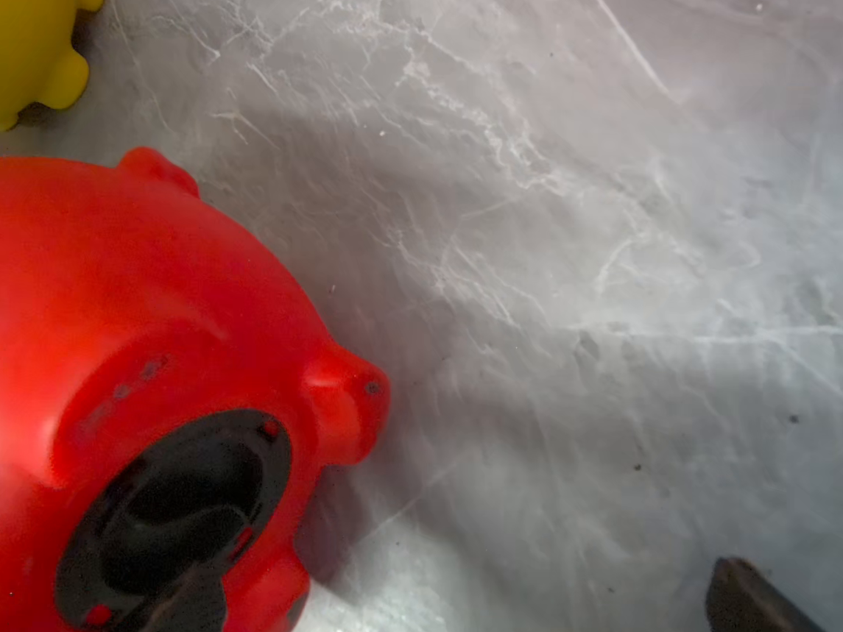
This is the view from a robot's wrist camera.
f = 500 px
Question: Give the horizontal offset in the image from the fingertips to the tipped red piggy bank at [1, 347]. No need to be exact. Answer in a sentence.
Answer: In the left-right direction, the tipped red piggy bank at [1, 347] is displaced from the claw by 3 inches to the left.

